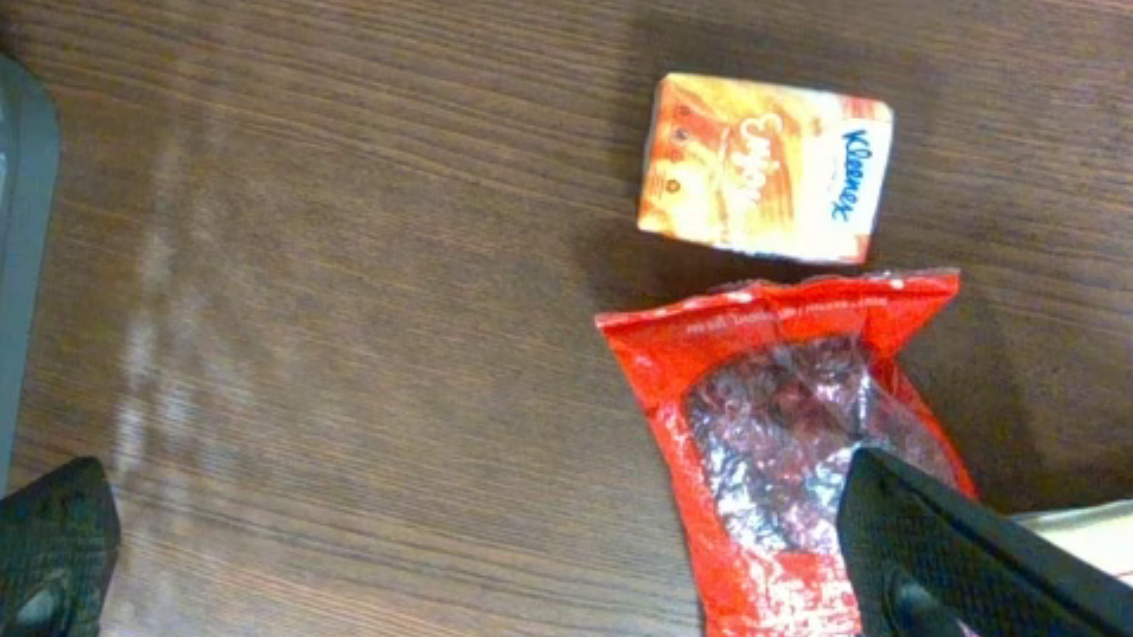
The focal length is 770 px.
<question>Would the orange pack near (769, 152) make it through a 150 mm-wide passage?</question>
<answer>Yes.</answer>
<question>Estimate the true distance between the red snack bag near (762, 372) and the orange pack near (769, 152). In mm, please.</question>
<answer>It comes to 71 mm.</answer>
